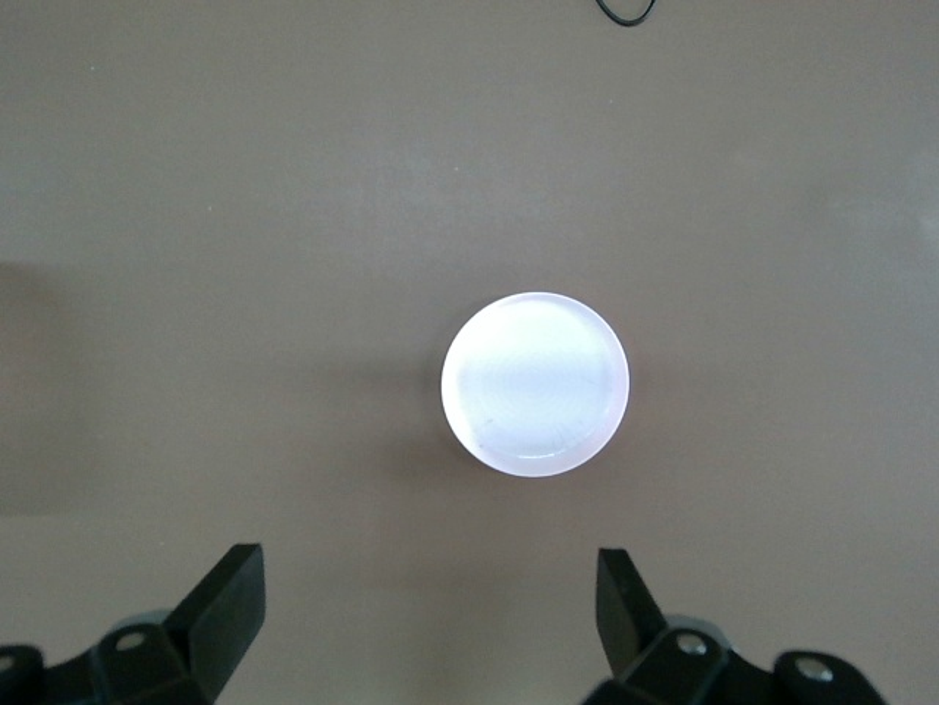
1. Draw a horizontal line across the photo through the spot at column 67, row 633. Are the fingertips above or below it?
above
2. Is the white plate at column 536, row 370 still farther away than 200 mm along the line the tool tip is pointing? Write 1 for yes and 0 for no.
1
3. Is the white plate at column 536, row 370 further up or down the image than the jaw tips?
up
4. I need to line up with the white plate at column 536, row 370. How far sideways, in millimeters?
right 77 mm
